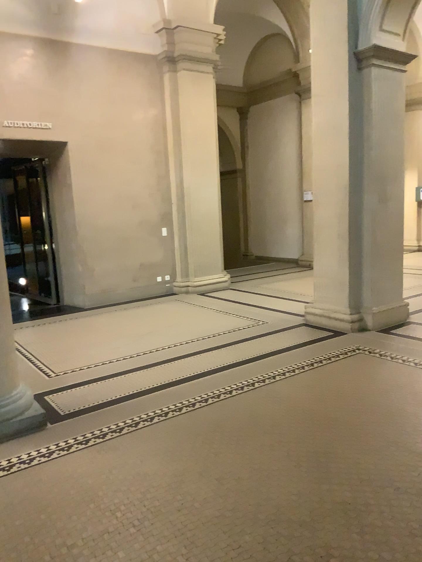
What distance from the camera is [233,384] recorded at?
4062 millimetres

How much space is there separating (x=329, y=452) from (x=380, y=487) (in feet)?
1.37

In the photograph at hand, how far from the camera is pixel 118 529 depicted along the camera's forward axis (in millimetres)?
2297

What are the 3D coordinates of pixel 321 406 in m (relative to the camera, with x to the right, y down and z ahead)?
(0.84, 1.00, 3.55)

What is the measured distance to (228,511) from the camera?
93.6 inches

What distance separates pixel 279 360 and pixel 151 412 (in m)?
1.52

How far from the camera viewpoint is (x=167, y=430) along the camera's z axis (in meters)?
3.28

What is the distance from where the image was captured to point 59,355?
15.9ft

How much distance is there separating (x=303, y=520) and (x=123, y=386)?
2.24 metres

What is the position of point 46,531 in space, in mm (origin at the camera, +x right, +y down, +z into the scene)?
(-811, 1269, 2314)

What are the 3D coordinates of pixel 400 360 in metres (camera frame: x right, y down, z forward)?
(1.76, 0.79, 4.34)

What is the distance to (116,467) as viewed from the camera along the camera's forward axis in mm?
2830

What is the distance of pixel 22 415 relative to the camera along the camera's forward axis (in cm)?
339

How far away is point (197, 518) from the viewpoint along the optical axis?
2.34 meters

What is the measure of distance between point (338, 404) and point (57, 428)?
2.10 meters

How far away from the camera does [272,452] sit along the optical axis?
2.92 metres
